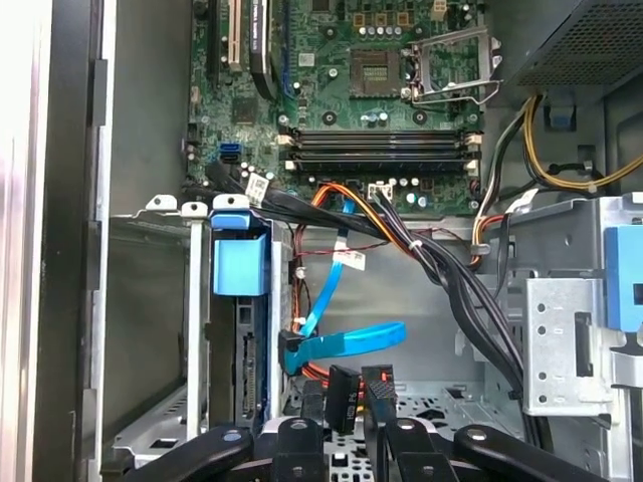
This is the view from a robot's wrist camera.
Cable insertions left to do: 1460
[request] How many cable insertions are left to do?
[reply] 1460 insertions
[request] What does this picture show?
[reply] It shows the inside of an open computer case, with a green circuit board, bundled cables and metal bays, and a black gripper at the bottom edge.
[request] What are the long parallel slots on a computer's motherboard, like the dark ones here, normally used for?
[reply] They hold memory modules.
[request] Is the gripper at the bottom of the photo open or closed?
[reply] Slightly open
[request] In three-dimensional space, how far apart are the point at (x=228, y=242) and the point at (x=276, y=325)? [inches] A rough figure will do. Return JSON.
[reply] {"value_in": 2}
